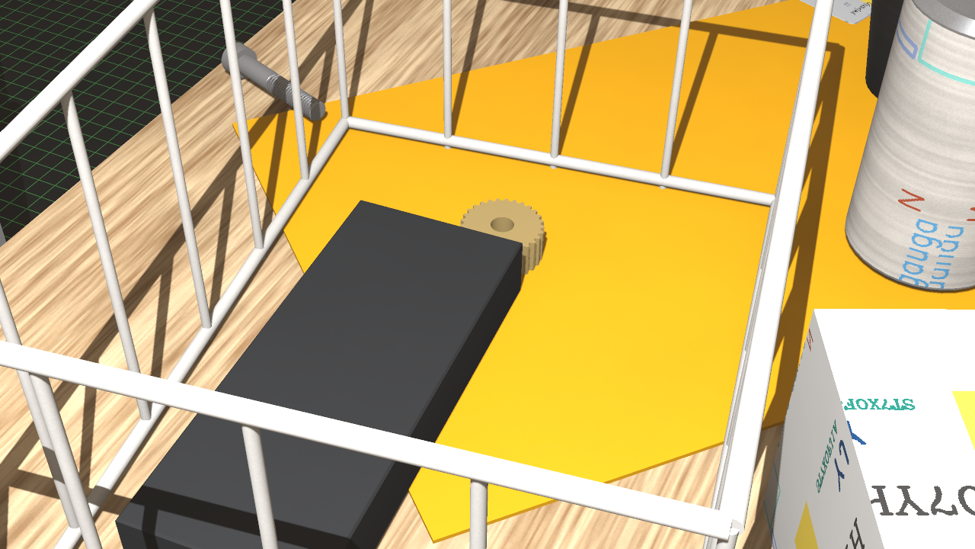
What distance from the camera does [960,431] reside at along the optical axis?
333 millimetres

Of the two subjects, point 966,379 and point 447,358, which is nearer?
point 966,379

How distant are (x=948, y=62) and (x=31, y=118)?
30.9 centimetres

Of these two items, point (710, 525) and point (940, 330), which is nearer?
point (710, 525)

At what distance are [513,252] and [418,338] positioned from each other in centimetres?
6.0

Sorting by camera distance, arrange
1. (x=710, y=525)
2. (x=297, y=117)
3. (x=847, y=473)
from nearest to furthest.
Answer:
1. (x=710, y=525)
2. (x=847, y=473)
3. (x=297, y=117)

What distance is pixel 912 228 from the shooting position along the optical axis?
1.614 ft

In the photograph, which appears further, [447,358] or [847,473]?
[447,358]

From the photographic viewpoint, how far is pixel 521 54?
64.6 cm

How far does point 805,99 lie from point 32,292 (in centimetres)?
32.0

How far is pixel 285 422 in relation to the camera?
0.257 metres

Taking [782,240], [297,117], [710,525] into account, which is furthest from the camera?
[297,117]

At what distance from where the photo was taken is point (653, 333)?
1.610ft

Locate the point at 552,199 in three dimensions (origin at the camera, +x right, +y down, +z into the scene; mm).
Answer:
(29, -33, 553)

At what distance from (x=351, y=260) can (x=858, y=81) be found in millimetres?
296

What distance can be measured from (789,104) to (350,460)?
317mm

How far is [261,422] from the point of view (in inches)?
10.18

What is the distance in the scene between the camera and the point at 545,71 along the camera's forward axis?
2.069ft

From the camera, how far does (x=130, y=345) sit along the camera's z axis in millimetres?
420

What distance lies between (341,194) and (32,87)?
1607mm

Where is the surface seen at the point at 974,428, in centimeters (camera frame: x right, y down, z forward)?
(13.0, 4.1, 33.4)

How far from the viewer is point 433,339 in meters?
0.449

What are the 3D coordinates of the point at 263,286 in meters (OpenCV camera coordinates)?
(-0.092, 0.005, 0.510)
